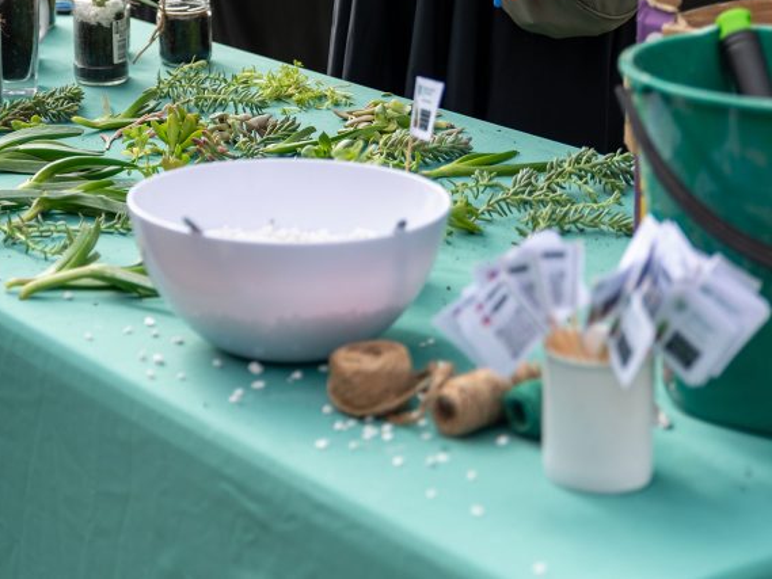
Q: Could a parallel gripper set to 0.2 feet close around the white ceramic mug at (596,426)? Yes or no?
A: no
Q: How far away does the glass jar with soil at (16,26) sit from the point where this was shot (feet)? Round it.
A: approx. 9 feet
Q: Determine the distance from the white mixing bowl at (282,270) to the glass jar with soil at (16,26). Measure in feet. Round it.
A: approx. 3 feet
